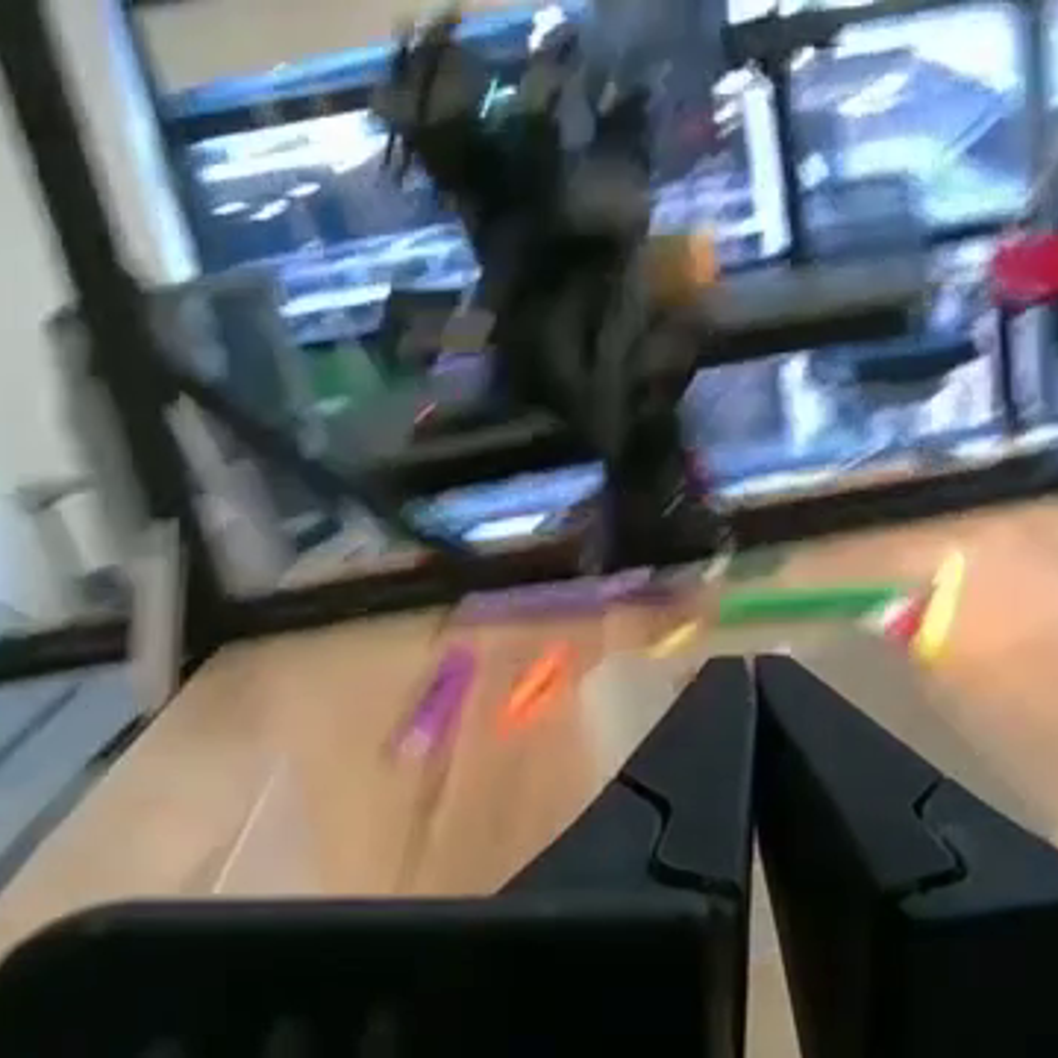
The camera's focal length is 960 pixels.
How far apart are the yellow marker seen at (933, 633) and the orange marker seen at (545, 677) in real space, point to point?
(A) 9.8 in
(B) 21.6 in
(A) 9.8 in
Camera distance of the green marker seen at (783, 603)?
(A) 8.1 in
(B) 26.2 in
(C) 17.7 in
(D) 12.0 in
(B) 26.2 in
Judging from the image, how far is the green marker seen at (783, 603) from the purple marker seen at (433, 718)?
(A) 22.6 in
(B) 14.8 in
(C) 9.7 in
(C) 9.7 in
